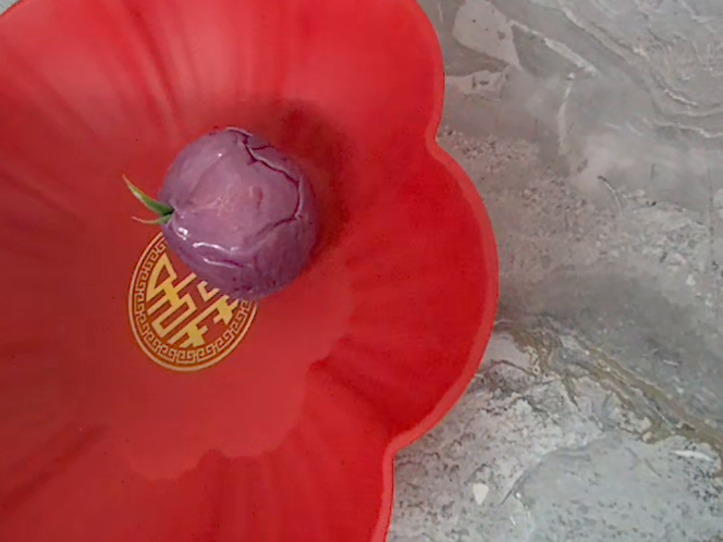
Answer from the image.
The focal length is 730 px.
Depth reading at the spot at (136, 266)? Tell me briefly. Its depth is about 31.4 cm.
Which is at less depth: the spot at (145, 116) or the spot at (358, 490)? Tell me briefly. That would be the spot at (358, 490).
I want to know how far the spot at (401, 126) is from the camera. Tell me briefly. Looks like 25.5 cm.
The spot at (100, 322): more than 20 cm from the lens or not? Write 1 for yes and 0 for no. 1
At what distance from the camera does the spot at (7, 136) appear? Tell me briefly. Close to 30.8 cm.
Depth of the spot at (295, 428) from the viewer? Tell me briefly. Looks like 27.3 cm.
